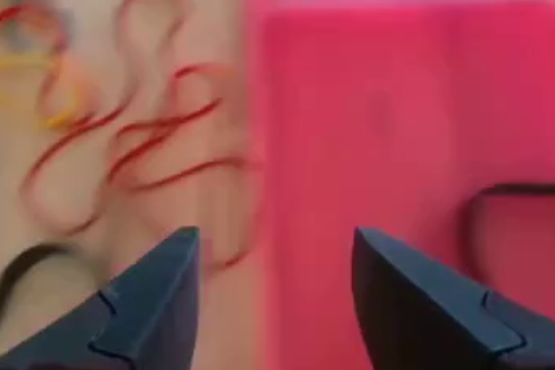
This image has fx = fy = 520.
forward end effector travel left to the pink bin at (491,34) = 18.2 centimeters
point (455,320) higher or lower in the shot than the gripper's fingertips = lower
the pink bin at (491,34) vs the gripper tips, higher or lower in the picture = higher
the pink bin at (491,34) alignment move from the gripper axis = right: 12.2 centimeters, up: 2.5 centimeters
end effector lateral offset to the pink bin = right: 12.2 centimeters
